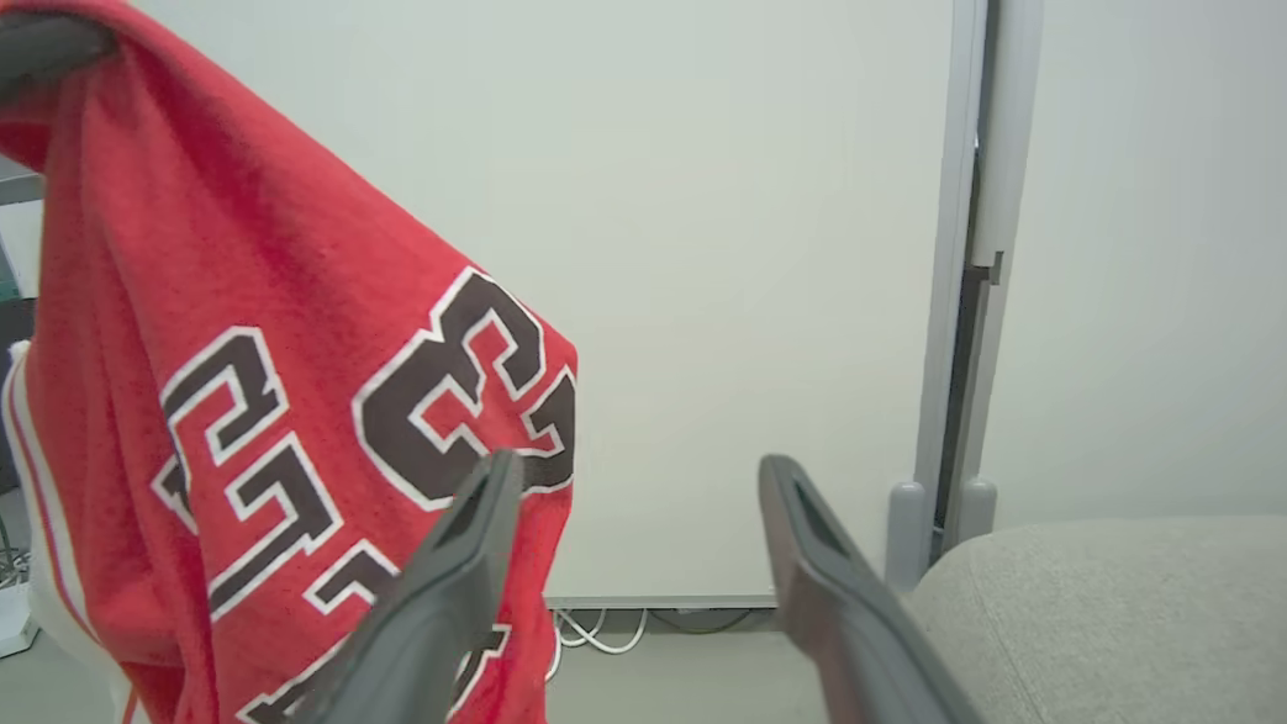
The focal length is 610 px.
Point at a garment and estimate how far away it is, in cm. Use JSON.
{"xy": [280, 368], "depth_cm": 14.2}
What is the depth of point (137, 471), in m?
0.14
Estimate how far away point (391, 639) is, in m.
0.07
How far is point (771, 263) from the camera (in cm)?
63.4
